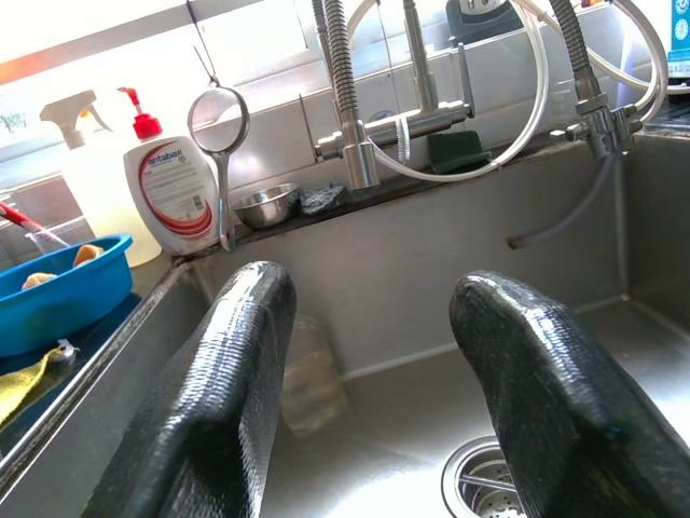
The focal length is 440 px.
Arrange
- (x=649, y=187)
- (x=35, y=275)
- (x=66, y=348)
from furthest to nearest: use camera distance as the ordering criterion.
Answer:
(x=649, y=187), (x=35, y=275), (x=66, y=348)

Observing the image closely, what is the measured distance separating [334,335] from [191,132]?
12.23 inches

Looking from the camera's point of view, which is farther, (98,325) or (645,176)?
(645,176)

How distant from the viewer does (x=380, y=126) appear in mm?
494

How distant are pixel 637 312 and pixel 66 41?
2.550ft

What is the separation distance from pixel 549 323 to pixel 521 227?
502 mm

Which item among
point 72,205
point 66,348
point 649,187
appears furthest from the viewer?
point 72,205

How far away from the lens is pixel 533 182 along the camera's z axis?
1.691 ft

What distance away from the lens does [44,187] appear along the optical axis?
526 millimetres

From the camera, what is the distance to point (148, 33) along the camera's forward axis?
1.667 ft

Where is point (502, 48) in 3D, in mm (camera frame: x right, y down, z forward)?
(184, -254, 523)

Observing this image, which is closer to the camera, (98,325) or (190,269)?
(98,325)

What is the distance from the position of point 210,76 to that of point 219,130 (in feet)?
0.21

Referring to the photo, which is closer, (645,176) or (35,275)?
(35,275)

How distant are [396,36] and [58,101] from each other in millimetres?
401

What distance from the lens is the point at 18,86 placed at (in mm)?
525

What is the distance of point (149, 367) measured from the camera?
36.8cm

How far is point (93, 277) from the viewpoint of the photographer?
36.6 cm

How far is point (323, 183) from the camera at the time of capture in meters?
0.55

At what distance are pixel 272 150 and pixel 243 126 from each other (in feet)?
0.16

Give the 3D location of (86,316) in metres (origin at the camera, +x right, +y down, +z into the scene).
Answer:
(-0.231, 0.053, 0.370)

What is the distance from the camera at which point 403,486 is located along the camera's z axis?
429 millimetres

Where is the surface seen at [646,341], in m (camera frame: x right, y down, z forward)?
(0.343, 0.100, 0.499)
